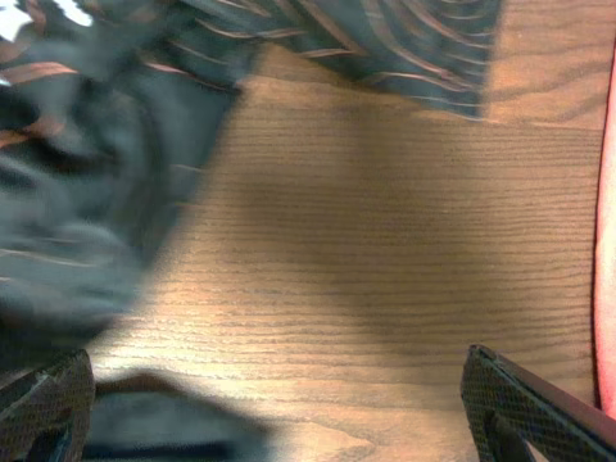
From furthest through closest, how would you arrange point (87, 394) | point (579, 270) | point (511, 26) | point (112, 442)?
point (511, 26)
point (579, 270)
point (112, 442)
point (87, 394)

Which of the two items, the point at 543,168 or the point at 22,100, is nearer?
the point at 22,100

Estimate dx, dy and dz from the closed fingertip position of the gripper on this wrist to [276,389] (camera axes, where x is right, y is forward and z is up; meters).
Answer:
(-0.008, 0.115, -0.045)

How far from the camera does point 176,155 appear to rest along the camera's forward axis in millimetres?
219

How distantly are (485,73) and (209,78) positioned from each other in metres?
0.168

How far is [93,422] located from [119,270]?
7.4cm

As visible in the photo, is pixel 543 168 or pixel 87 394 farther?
pixel 543 168

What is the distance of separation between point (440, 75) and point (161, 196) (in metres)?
0.180

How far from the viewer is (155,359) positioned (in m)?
0.200

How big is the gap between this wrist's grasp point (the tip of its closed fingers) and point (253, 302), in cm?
12.1

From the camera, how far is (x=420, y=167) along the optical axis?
0.245 m

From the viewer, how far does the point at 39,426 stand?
0.234ft

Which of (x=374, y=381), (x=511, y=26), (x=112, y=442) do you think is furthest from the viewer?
(x=511, y=26)

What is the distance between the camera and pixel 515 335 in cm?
23.8

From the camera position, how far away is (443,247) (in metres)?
0.239

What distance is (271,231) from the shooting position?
22.2 centimetres

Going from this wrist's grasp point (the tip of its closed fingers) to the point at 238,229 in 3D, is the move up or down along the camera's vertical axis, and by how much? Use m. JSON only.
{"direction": "up", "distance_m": 0.035}

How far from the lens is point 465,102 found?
0.258 m

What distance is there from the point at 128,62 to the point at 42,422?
0.204 meters

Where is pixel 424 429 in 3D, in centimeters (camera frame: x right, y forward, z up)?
(5.9, 22.0, -10.2)

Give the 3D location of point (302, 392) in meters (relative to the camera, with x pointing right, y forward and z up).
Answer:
(-0.003, 0.211, -0.082)

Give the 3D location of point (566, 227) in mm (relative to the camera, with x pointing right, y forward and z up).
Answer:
(151, 256, 2)

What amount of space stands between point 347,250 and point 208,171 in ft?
0.283

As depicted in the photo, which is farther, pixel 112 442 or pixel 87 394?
pixel 112 442

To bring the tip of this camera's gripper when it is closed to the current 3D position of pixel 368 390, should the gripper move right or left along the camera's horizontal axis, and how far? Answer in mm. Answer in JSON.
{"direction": "right", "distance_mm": 39}

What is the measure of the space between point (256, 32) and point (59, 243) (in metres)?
0.160

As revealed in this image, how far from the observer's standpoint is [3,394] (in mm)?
66
